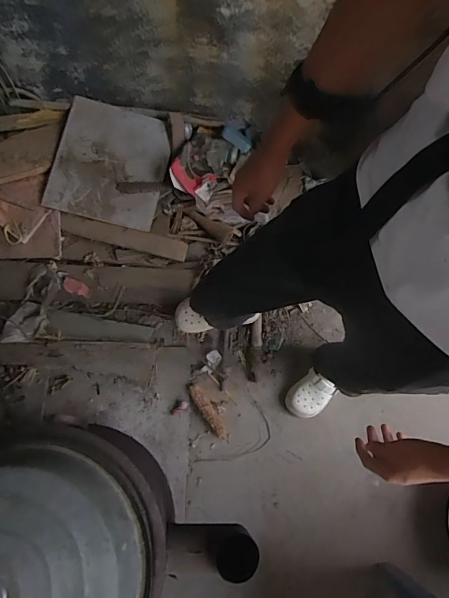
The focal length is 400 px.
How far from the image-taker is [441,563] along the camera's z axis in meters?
1.179

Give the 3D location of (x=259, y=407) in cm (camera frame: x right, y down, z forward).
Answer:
(11.5, 35.8, 130.7)

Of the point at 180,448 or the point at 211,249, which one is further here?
the point at 211,249

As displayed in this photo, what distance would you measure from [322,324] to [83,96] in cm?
116.0

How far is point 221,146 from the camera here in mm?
1482

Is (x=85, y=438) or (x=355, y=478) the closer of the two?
(x=85, y=438)

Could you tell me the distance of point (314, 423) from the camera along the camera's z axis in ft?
4.215

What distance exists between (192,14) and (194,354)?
100.7 cm

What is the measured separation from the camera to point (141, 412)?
4.272 feet

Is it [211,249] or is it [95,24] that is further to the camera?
[211,249]

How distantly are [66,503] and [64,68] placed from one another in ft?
4.251

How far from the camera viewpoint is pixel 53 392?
130.5 cm

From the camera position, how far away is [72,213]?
4.369 feet

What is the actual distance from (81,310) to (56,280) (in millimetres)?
126

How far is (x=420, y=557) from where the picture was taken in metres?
1.190

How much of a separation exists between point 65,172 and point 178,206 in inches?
15.48

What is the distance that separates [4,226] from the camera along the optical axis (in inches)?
52.06

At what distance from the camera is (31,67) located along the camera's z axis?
1.294 m

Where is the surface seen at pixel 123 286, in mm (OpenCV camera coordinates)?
(-345, -42, 1350)

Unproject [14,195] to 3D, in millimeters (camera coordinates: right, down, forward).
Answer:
(-709, -348, 1335)

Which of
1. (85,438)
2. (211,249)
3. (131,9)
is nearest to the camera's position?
(85,438)

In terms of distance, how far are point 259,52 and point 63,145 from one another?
70.6 centimetres

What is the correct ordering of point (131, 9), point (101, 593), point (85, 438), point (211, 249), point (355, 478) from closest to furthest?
1. point (101, 593)
2. point (85, 438)
3. point (131, 9)
4. point (355, 478)
5. point (211, 249)
